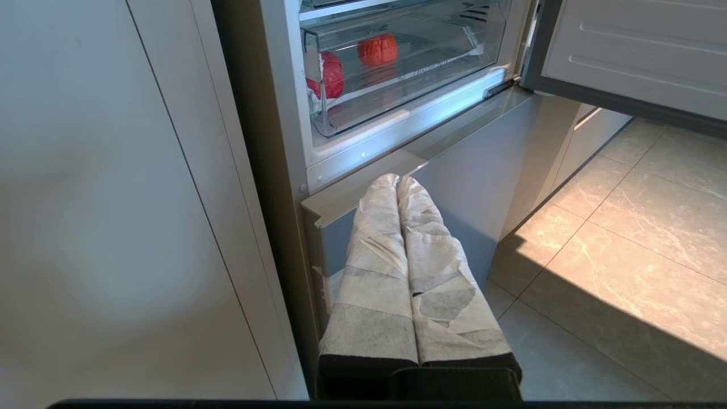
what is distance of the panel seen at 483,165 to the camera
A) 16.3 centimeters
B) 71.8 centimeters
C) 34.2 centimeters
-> B) 71.8 centimeters
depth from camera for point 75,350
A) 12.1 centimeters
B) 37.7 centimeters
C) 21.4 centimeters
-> B) 37.7 centimeters
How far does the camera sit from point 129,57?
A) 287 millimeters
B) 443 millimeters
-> A) 287 millimeters
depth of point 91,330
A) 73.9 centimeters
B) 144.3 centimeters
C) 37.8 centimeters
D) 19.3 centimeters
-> C) 37.8 centimeters
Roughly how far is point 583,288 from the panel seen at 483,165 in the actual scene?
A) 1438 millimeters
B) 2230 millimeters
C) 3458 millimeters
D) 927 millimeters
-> D) 927 millimeters
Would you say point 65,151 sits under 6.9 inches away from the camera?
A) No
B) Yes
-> A) No
